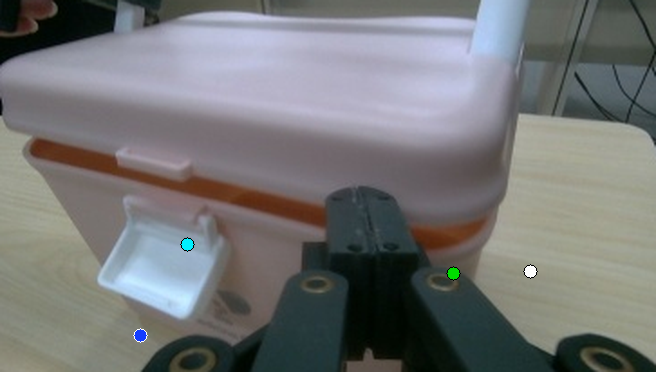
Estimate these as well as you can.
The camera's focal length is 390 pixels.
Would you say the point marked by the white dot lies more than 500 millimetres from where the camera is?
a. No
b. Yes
a
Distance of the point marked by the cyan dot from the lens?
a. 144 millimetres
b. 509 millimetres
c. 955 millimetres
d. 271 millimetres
a
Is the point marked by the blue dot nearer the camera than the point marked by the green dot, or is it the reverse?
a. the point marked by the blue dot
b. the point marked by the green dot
b
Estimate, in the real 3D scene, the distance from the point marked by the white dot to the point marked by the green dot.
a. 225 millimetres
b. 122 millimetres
a
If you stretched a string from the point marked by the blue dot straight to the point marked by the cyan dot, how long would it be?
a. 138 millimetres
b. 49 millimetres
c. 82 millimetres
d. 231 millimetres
a
